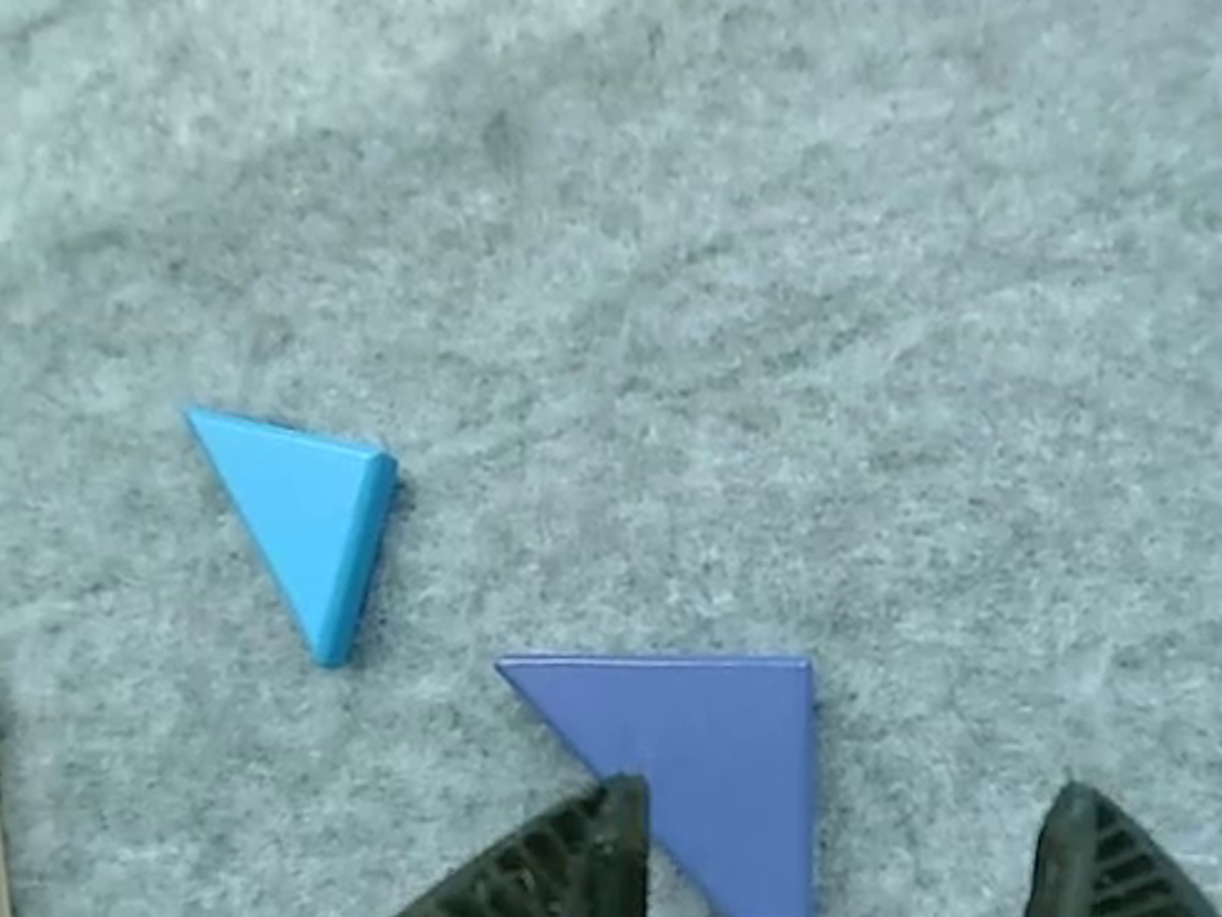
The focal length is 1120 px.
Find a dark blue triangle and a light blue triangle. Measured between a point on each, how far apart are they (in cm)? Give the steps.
Dark blue triangle: pixel (706, 759), depth ≈ 16.0 cm
Light blue triangle: pixel (309, 510), depth ≈ 17.2 cm
Offset across the image ≈ 7.1 cm
Depth offset = 17.2 - 16.0 = 1.2 cm
Straight-line distance = √(offset across the image² + depth offset²) = √(7.1² + 1.2²) = 7.2 cm
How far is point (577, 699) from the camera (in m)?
0.163
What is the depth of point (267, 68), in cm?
19.4
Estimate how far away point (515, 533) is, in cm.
17.7
